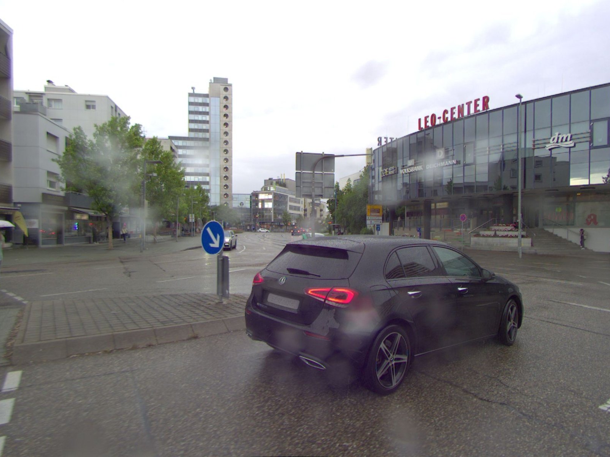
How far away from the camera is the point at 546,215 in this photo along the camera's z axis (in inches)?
1375

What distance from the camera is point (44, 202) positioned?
86.9 feet

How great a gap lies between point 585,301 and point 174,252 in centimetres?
908

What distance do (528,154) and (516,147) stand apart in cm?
113

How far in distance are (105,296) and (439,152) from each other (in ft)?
118

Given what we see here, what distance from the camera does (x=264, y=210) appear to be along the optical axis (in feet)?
22.6

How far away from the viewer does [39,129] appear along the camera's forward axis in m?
26.4

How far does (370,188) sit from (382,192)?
4987 mm

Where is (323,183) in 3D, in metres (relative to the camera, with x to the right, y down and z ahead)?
(1.05, -2.46, 21.37)

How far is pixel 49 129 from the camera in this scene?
27.7m

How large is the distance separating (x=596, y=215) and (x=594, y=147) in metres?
7.05

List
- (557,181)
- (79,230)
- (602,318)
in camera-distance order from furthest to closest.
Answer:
1. (79,230)
2. (557,181)
3. (602,318)

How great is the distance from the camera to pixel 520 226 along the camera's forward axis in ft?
114

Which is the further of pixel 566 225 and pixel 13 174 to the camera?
pixel 566 225

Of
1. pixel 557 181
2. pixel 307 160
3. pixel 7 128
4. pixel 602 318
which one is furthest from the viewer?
pixel 557 181

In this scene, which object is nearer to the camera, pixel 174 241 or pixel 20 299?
pixel 174 241

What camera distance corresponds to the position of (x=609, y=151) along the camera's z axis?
27.7 m

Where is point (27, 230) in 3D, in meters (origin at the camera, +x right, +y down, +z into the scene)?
(-19.49, 0.13, 25.77)

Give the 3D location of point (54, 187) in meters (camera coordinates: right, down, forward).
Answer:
(-19.60, -3.12, 28.86)

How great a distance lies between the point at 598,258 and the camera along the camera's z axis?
26.1m

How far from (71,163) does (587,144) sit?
36346mm

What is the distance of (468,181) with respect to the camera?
31.9 m

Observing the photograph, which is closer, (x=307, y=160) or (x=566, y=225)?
(x=307, y=160)
